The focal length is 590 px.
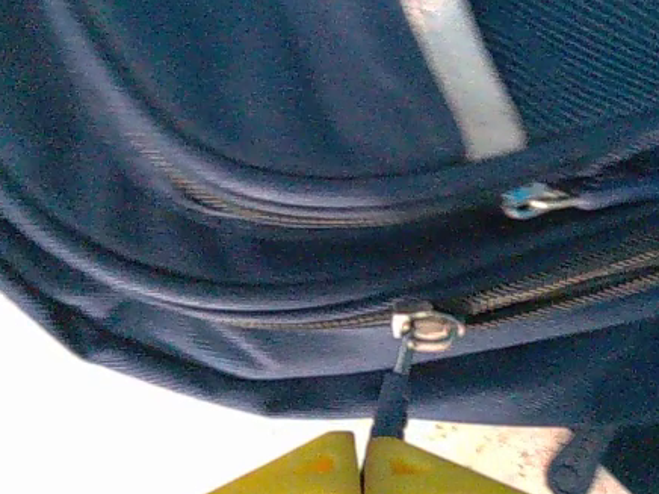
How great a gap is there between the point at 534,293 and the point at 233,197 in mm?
59

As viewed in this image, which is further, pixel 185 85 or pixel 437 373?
pixel 437 373

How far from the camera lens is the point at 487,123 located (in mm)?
95

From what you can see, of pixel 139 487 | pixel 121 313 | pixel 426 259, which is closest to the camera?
pixel 426 259

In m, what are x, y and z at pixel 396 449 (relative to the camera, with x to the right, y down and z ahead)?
(0.010, 0.029, 0.083)

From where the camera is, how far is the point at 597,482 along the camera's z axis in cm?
17.8

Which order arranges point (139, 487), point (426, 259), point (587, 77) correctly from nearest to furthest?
point (587, 77)
point (426, 259)
point (139, 487)

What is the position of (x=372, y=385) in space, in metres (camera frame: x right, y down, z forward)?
(0.011, 0.035, 0.150)

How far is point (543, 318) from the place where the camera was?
0.116 meters

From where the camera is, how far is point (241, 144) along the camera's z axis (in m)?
0.100

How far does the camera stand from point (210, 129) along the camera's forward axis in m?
0.100

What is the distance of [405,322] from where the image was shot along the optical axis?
111 millimetres

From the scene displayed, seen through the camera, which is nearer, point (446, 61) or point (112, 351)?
point (446, 61)

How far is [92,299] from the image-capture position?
13.8 cm

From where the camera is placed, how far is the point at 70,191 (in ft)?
0.383

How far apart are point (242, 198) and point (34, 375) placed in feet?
0.489

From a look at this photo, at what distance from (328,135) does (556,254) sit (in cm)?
4.8

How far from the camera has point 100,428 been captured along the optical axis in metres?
0.206

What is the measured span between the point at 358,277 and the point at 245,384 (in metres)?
0.054

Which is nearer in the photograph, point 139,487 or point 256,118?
point 256,118

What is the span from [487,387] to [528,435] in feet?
0.171

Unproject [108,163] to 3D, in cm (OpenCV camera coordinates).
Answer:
(-4.2, -1.6, 11.5)
